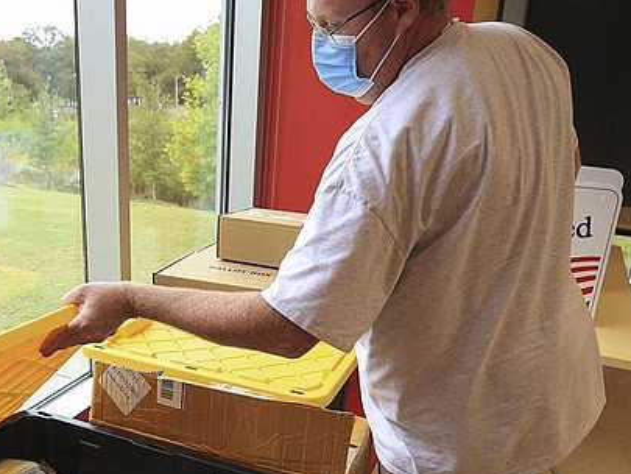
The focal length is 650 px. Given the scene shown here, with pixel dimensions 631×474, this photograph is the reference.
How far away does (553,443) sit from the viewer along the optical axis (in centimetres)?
112

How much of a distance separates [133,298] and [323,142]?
1.78m

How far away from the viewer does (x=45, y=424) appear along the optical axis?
1142 mm

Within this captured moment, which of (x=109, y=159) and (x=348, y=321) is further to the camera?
(x=109, y=159)

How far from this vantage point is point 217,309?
877mm

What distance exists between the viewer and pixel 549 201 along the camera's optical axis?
100 cm

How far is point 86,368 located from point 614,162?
2951mm

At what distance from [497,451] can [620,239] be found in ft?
12.3

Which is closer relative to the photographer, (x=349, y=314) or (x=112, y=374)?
(x=349, y=314)

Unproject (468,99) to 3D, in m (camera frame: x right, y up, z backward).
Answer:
(0.19, 0.18, -0.89)

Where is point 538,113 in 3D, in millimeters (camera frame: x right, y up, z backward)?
(311, 174, -992)

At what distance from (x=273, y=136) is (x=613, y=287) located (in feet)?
4.42

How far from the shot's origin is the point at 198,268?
5.43 feet

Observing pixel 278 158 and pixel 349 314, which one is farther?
pixel 278 158

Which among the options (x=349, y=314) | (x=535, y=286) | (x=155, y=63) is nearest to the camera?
(x=349, y=314)

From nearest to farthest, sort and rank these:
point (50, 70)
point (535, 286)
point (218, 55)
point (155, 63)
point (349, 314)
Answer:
point (349, 314)
point (535, 286)
point (50, 70)
point (155, 63)
point (218, 55)

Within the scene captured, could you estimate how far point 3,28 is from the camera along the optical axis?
1.53 metres

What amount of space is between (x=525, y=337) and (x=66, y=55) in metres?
1.35

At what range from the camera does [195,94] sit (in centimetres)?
235

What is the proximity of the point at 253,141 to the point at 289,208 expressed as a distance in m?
0.31

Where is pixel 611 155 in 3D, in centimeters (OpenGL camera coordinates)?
(153, 42, -369)

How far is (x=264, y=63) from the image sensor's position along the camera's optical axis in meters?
2.58

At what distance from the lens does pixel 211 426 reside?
1.13m
